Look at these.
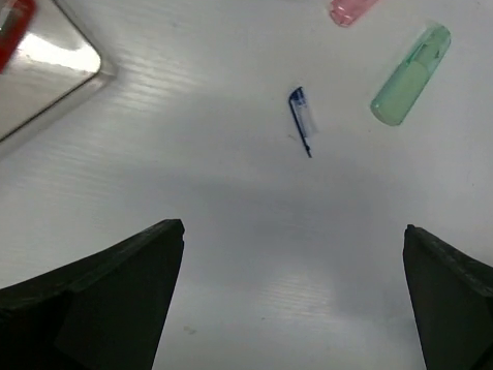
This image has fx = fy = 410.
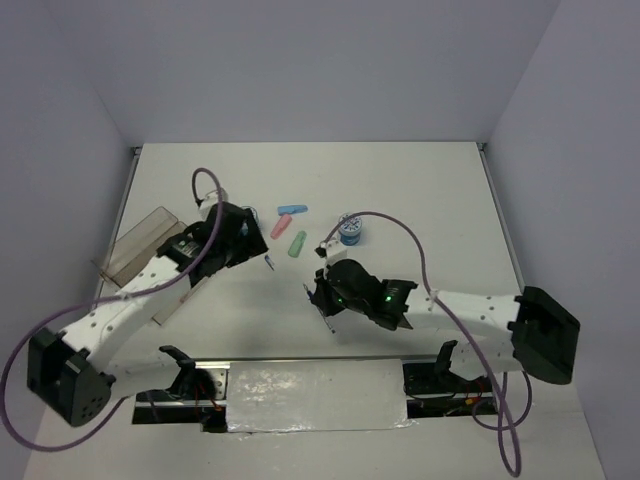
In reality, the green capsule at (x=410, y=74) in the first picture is 25 millimetres wide.
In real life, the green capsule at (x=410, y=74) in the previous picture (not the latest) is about 87 millimetres long.
